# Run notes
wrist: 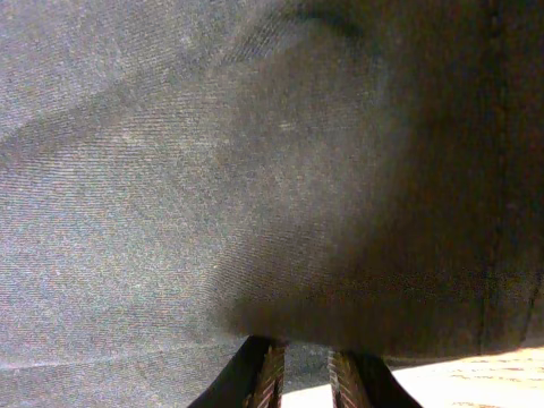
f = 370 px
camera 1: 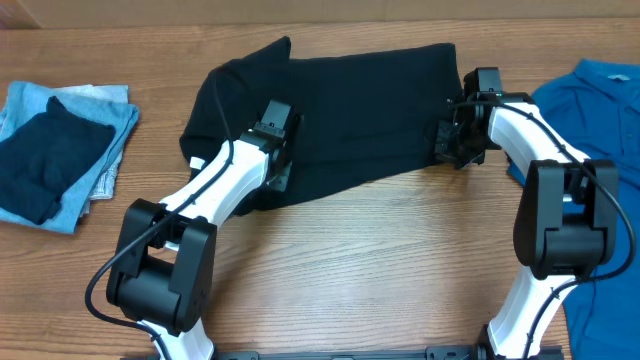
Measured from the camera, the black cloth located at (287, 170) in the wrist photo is 78 mm away.
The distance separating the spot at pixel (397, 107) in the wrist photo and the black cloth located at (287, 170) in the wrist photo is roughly 25 mm.
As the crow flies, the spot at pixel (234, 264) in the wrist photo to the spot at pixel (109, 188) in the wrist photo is 34 mm.
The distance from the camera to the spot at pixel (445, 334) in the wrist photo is 81 mm.
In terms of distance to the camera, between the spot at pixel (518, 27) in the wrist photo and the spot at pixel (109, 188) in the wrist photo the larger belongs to the spot at pixel (109, 188) in the wrist photo.
